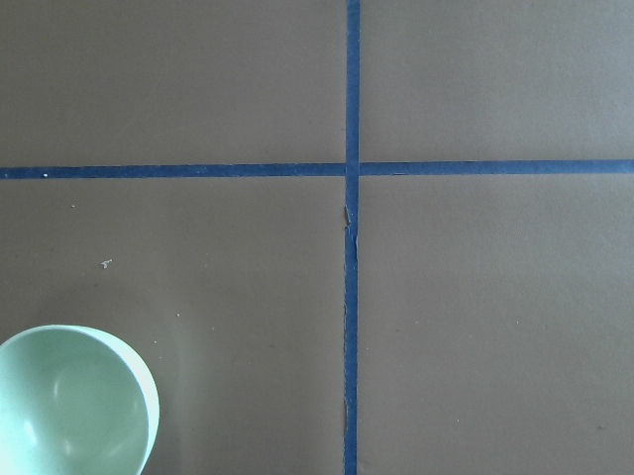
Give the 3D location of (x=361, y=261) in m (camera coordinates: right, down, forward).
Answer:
(0.033, 0.020, 0.357)

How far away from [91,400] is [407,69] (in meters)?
0.36

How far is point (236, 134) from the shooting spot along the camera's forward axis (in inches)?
14.37

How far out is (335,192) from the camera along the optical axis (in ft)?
1.18

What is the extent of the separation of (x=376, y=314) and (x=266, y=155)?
0.497 ft

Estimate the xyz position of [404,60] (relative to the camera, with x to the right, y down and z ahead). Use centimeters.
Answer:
(6.7, -13.6, 35.5)

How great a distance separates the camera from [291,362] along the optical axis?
1.185ft

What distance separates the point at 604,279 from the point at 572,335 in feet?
0.16

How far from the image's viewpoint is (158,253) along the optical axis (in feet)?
1.21

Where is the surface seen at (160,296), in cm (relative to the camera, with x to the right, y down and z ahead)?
(-12.7, 4.9, 37.0)

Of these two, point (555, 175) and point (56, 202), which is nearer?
point (555, 175)

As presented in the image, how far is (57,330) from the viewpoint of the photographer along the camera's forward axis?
318 mm

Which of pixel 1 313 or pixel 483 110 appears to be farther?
pixel 1 313

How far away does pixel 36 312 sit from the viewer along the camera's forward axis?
14.90 inches

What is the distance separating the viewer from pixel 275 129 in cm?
36.2

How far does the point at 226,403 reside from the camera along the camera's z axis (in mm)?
365

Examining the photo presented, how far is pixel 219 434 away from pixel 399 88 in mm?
308

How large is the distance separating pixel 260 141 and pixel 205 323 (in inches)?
5.98

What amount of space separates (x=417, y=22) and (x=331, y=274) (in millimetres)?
207

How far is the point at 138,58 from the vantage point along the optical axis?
0.37 m
